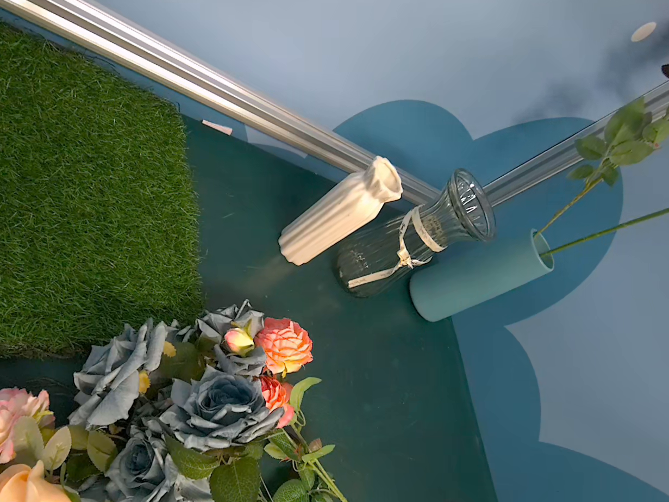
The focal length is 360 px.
In the real scene, the point at 510,456 and the point at 172,179 are separated by 0.777m, point to point.
In camera coordinates, the point at 530,272 has a depth of 0.637m.
The point at 147,304 lies at roughly 0.348m from the camera.
The distance between the lens and the point at 51,467 is 0.212m.
The direct distance between the point at 51,467 and the point at 147,304 works out to 0.164m.
From where the picture was taken, the point at 510,456 is about 0.752m away.
As the crow flies, the point at 530,272 to the point at 667,446 is 0.326m.
